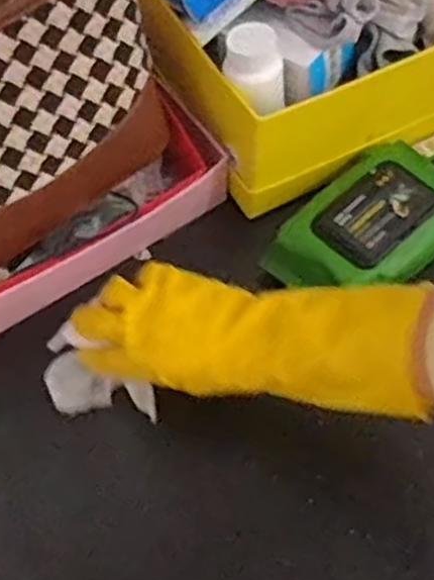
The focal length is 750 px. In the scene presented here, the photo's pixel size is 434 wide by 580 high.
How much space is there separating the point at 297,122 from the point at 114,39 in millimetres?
157

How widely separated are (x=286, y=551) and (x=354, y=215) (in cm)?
25.4

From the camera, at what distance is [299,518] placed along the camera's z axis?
53.9 cm

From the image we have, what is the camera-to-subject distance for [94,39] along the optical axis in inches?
19.89

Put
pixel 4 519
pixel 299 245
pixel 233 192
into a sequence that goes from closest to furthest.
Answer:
pixel 4 519 → pixel 299 245 → pixel 233 192

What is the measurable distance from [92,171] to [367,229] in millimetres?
218

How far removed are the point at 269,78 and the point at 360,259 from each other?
0.15 metres

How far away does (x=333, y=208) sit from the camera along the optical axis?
586 millimetres

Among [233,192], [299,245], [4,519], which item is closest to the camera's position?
[4,519]

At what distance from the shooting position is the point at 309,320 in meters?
0.46

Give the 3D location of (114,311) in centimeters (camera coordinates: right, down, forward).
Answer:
(-7.1, 1.5, 51.4)

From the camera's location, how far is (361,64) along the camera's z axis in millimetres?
598

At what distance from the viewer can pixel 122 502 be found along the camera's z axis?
0.54 metres

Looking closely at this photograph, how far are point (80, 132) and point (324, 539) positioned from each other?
0.34 m

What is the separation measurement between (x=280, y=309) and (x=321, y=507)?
167 millimetres

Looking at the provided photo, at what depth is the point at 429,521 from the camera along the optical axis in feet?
1.76

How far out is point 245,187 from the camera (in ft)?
2.02

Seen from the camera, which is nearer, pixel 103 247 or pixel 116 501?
pixel 116 501

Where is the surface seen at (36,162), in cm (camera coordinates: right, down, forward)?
(-12.5, -8.9, 51.7)

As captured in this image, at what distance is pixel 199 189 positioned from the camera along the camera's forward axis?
614 mm

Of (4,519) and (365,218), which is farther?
(365,218)

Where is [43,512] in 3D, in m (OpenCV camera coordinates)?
(-0.124, 0.159, 0.525)
